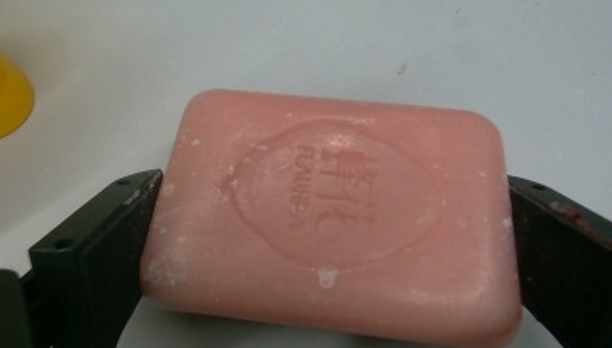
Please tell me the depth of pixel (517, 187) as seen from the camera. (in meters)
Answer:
Pixel (517, 187) sits about 0.081 meters away.
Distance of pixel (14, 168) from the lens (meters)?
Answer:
Close to 0.109 meters.
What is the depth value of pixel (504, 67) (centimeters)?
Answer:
12.9 centimeters from the camera.
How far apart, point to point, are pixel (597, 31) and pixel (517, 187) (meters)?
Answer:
It comes to 0.097 meters.
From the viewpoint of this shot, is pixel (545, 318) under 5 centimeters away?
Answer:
nope
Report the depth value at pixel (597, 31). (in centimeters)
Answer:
Estimated at 13.6 centimeters.
